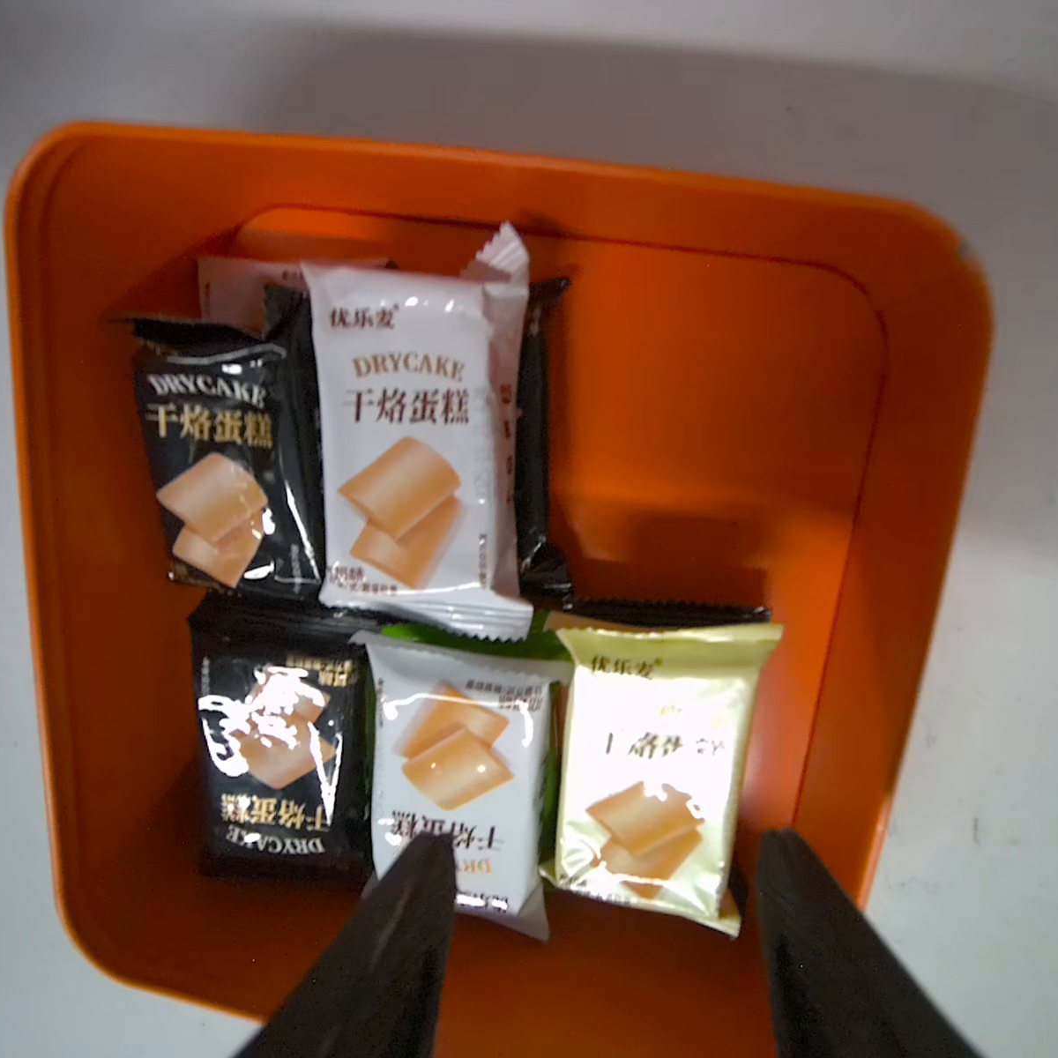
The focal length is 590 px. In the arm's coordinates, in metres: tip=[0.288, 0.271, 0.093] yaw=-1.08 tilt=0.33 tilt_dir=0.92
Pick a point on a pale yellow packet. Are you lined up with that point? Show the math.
Pale yellow packet: pixel (654, 770)
Going straight down, the gripper lands at: (629, 714)
Error right in the image: about 0.006 m
Error up in the image: about -0.014 m
Image right, in the arm's axes = (cos(yaw), sin(yaw)) = (cos(-1.08), sin(-1.08)) = (0.471, -0.882)
Image up, in the arm's axes = (-sin(yaw), cos(yaw)) = (0.882, 0.471)
Move = error right * image right + error up * image up = 0.006 * (0.471, -0.882) + (-0.014) * (0.882, 0.471) = (-0.010, -0.012) m
New position = tip + move = (0.288, 0.271) + (-0.010, -0.012) = (0.278, 0.259) m
Distance to move = sqrt((-0.010)^2 + (-0.012)^2) = 0.016 m
Lined up (within 0.02 m)? 0.016 < 0.02, so yes
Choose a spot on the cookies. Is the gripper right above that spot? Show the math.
Cookies: pixel (410, 440)
Going straight down, the gripper lands at: (629, 714)
Error right in the image: about -0.052 m
Error up in the image: about 0.061 m
Image right, in the arm's axes = (cos(yaw), sin(yaw)) = (cos(-1.08), sin(-1.08)) = (0.471, -0.882)
Image up, in the arm's axes = (-sin(yaw), cos(yaw)) = (0.882, 0.471)
Move = error right * image right + error up * image up = -0.052 * (0.471, -0.882) + 0.061 * (0.882, 0.471) = (0.029, 0.075) m
New position = tip + move = (0.288, 0.271) + (0.029, 0.075) = (0.317, 0.346) m
Distance to move = sqrt(0.029^2 + 0.075^2) = 0.080 m
Lined up (within 0.02 m)? 0.080 >= 0.02, so no
